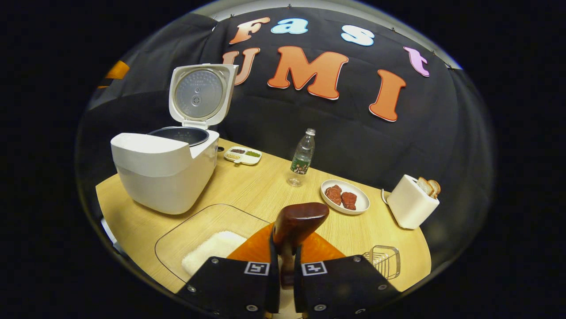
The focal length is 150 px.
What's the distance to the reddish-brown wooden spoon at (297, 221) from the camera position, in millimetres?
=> It's about 78 mm away.
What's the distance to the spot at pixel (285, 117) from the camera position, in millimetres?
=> It's about 662 mm away.
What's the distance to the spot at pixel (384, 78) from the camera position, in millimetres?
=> It's about 423 mm away.
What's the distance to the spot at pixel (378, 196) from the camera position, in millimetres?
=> It's about 516 mm away.
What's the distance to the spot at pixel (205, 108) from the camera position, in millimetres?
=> It's about 363 mm away.
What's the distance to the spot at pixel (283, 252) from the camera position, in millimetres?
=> It's about 93 mm away.
